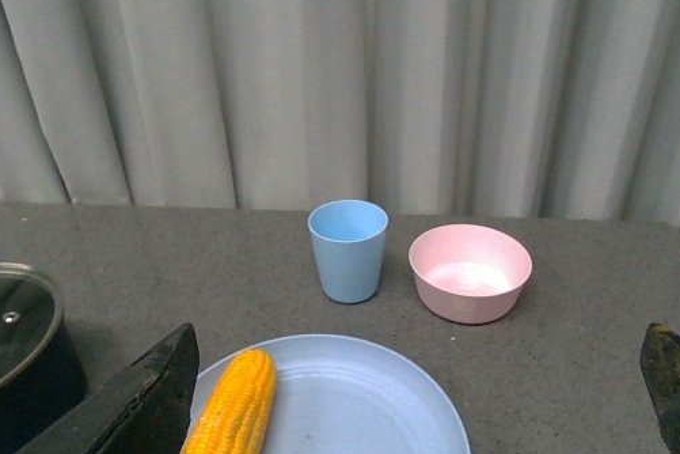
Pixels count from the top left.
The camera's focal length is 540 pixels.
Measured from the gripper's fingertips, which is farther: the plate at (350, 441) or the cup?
cup
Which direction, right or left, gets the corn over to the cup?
right
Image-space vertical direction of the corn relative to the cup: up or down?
down
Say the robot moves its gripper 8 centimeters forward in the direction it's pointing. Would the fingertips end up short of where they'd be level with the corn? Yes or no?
Yes
